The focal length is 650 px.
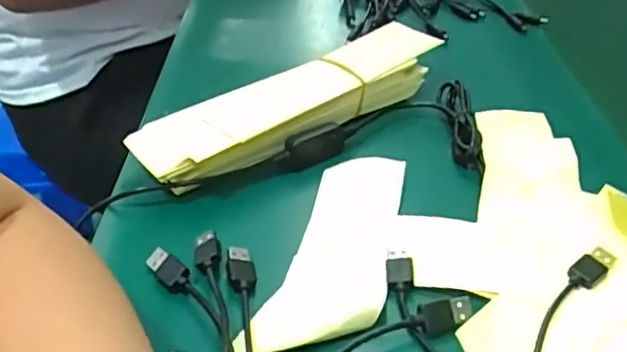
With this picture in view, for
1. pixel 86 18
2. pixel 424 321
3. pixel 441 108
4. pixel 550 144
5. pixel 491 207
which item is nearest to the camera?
pixel 424 321

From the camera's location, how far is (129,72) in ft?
2.70

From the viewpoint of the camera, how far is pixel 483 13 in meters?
0.64

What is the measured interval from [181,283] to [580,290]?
8.26 inches

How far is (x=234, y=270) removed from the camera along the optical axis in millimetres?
353

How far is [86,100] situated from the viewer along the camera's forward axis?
0.82 metres

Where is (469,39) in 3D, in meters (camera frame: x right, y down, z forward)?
(0.153, -0.134, 0.642)

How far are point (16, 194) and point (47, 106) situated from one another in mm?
608

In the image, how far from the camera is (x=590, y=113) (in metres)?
0.66

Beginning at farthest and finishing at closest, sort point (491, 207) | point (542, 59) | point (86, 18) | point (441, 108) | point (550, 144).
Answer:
point (86, 18) > point (542, 59) > point (441, 108) > point (550, 144) > point (491, 207)

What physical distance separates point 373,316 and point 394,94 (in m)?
0.22

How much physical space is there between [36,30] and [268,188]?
21.97 inches

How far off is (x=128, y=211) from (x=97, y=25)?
20.74 inches

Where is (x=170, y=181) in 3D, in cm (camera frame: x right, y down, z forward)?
(-9.0, 0.3, 41.0)

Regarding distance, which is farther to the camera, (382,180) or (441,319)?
(382,180)

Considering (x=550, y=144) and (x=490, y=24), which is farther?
(x=490, y=24)

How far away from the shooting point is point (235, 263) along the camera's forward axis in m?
0.36

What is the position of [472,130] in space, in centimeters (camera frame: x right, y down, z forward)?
(10.8, -3.1, 44.3)

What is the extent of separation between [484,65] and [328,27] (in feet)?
0.52

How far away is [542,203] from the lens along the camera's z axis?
1.268 feet

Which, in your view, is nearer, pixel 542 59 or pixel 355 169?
pixel 355 169

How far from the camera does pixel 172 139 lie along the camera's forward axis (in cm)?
41.4

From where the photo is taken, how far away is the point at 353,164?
432 millimetres
